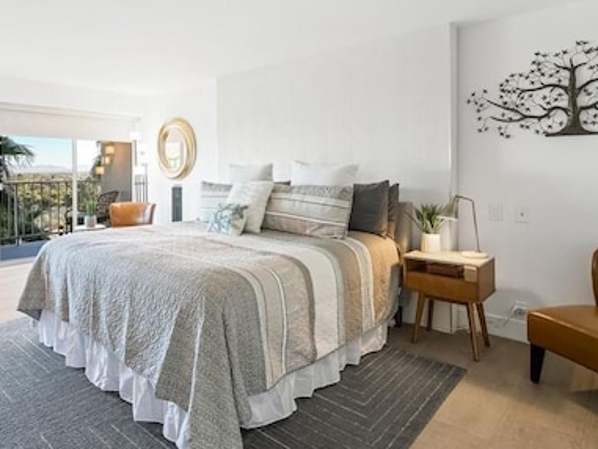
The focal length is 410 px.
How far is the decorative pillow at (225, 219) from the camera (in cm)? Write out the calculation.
Endpoints: (209, 219), (246, 219)
Real size ≈ 27.8 cm
Apparent size = 246 - 209 = 37 px
Depth = focal length × real size / apparent size = 410 × 27.8 / 37 = 308.1 cm
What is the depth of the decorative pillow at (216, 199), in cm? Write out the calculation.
Endpoints: (204, 180), (204, 222)
Real size ≈ 36.3 cm
Apparent size = 222 - 180 = 42 px
Depth = focal length × real size / apparent size = 410 × 36.3 / 42 = 354.4 cm
